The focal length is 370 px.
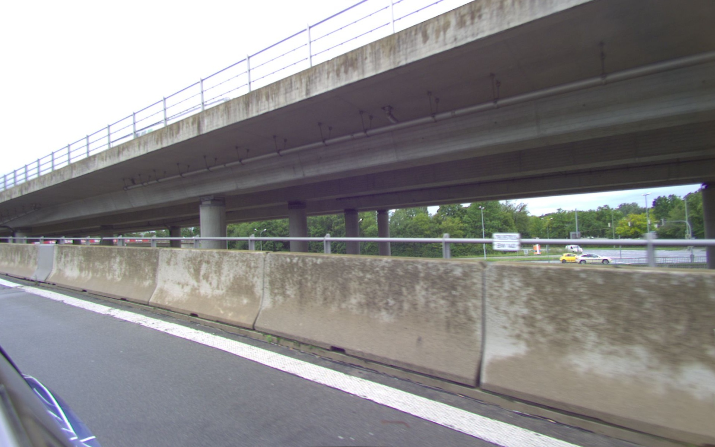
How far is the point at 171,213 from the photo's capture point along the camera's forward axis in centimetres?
3292

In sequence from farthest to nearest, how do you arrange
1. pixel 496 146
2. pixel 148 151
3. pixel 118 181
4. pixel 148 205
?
pixel 148 205 → pixel 118 181 → pixel 148 151 → pixel 496 146

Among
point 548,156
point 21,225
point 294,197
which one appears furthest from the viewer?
point 21,225

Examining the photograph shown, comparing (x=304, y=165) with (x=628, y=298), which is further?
(x=628, y=298)

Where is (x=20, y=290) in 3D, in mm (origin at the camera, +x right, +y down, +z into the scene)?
(-8666, 1740, 9714)

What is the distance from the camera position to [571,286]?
35.0 meters

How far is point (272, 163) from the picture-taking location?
1454cm

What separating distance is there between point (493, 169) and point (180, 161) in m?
13.6

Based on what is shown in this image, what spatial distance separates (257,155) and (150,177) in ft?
23.5

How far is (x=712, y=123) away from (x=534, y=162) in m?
5.56

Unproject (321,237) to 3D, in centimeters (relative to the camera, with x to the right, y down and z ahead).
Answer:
(-49, 25, 612)

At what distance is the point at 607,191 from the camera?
90.7ft

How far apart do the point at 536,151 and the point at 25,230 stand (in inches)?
1705

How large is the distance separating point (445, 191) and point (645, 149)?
44.1 feet

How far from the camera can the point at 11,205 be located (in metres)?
26.2

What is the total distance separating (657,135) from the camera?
13439 millimetres

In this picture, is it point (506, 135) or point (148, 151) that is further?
point (148, 151)

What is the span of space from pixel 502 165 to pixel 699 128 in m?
6.52

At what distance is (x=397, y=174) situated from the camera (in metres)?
19.8

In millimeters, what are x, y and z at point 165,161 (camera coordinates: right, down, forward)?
(-7607, -2396, 15203)

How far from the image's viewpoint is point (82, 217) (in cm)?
2618

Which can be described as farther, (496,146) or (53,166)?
(53,166)

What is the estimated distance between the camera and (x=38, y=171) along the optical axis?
2101 cm
